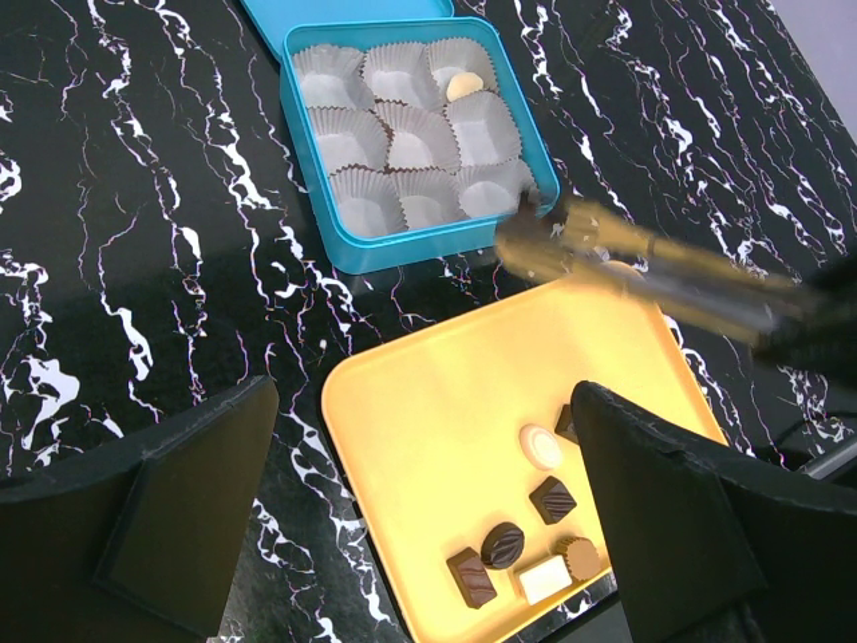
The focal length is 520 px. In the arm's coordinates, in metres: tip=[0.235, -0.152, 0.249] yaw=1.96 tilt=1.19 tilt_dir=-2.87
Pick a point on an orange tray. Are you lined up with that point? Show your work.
Orange tray: at (426, 409)
Spot straight below the gripper: (335, 451)
Gap right in the picture ≈ 0.066 m
Gap up in the picture ≈ 0.035 m
Picture right, in the arm's axes = (cos(yaw), sin(yaw)) = (cos(1.96), sin(1.96)) = (-0.379, 0.925)
Picture up, in the arm's axes = (-sin(yaw), cos(yaw)) = (-0.925, -0.379)
Move = gap right * picture right + gap up * picture up = 0.066 * (-0.379, 0.925) + 0.035 * (-0.925, -0.379) = (-0.057, 0.048) m
Goal = tip + move = (0.235, -0.152) + (-0.057, 0.048) = (0.178, -0.104) m
Length of the move = sqrt((-0.057)^2 + 0.048^2) = 0.075 m
Lined up (within 0.02 m)? 0.075 >= 0.02, so no
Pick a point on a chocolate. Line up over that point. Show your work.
Chocolate: at (504, 541)
Spot straight below the gripper: (335, 451)
Gap right in the picture ≈ 0.122 m
Gap up in the picture ≈ -0.059 m
Picture right, in the arm's axes = (cos(yaw), sin(yaw)) = (cos(1.96), sin(1.96)) = (-0.379, 0.925)
Picture up, in the arm's axes = (-sin(yaw), cos(yaw)) = (-0.925, -0.379)
Move = gap right * picture right + gap up * picture up = 0.122 * (-0.379, 0.925) + (-0.059) * (-0.925, -0.379) = (0.008, 0.135) m
Goal = tip + move = (0.235, -0.152) + (0.008, 0.135) = (0.243, -0.017) m
Length of the move = sqrt(0.008^2 + 0.135^2) = 0.135 m
Lined up already (within 0.02 m)? 0.135 >= 0.02, so no
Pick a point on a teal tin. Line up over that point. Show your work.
Teal tin: at (376, 30)
Spot straight below the gripper: (335, 451)
Gap right in the picture ≈ 0.006 m
Gap up in the picture ≈ 0.329 m
Picture right, in the arm's axes = (cos(yaw), sin(yaw)) = (cos(1.96), sin(1.96)) = (-0.379, 0.925)
Picture up, in the arm's axes = (-sin(yaw), cos(yaw)) = (-0.925, -0.379)
Move = gap right * picture right + gap up * picture up = 0.006 * (-0.379, 0.925) + 0.329 * (-0.925, -0.379) = (-0.307, -0.119) m
Goal = tip + move = (0.235, -0.152) + (-0.307, -0.119) = (-0.072, -0.271) m
Length of the move = sqrt((-0.307)^2 + (-0.119)^2) = 0.329 m
Lined up already (within 0.02 m)? 0.329 >= 0.02, so no
